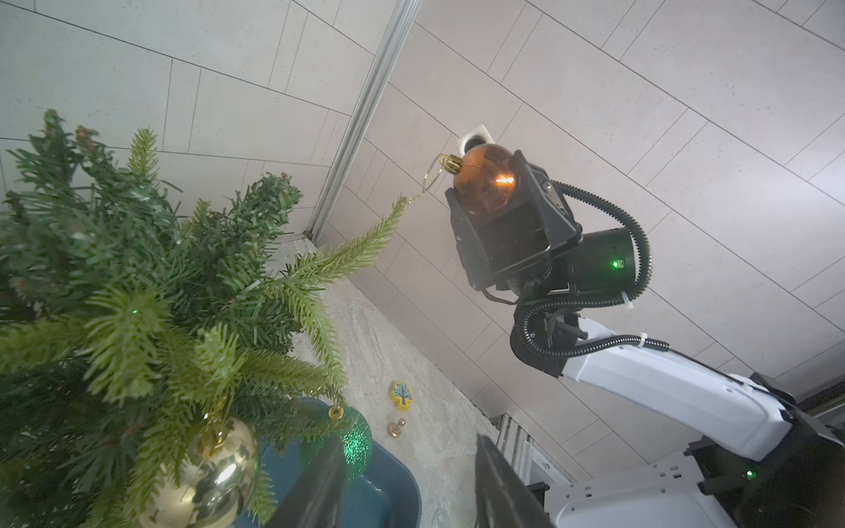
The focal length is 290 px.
Q: Needed: the hand-frame displacement taking the fingertips to the gold ornament at [215, 466]. No need to be exact.
A: 10 cm left, 6 cm down, 3 cm forward.
Q: What lateral correction lines the TCP up with the green ornament at [356, 438]? No need to be exact.
A: 4 cm left.
Q: distance from fingertips to the copper ornament at [485, 177]? No need to be exact.
A: About 17 cm.
Q: please estimate depth for the green ornament at [356, 438]
No need to be exact.
A: About 22 cm.
